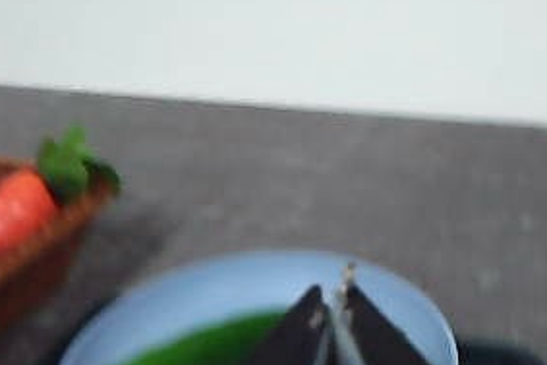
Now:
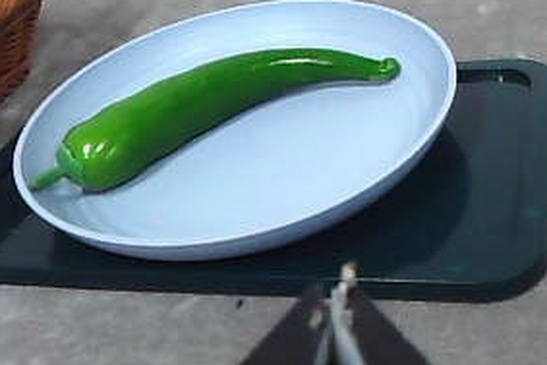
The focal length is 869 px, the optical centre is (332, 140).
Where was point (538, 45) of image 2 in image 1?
[531, 327]
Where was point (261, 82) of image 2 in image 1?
hidden
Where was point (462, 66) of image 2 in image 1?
[463, 345]
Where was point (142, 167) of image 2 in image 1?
out of view
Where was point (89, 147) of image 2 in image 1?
out of view
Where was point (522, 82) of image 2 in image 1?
out of view
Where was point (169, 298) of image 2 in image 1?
out of view
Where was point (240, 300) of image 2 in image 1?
out of view
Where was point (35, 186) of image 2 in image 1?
out of view
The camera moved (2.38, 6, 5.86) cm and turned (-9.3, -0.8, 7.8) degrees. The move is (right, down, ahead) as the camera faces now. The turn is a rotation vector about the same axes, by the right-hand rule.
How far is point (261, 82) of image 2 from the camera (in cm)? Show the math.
Match in image 1: hidden, so can't triangulate
Depth ≈ 42.3 cm
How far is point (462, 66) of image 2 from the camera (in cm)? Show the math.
Match in image 1: (463, 345)
Lens distortion: small
Corrected for the turn = (463, 345) rotated by (9.3, 0.8, -7.8) degrees = (489, 181)
Shift in y = 181 − 66 = 115 px
Pixels from centre = 181 − 140 = 41 px
Depth = (focal length × move down − pixels from centre × move ahead) ÷ shift = (869 × 6 − 41 × 5.86) ÷ 115 = (5214 − 240.26) ÷ 115 = 4973.74 ÷ 115 = 43.2 cm
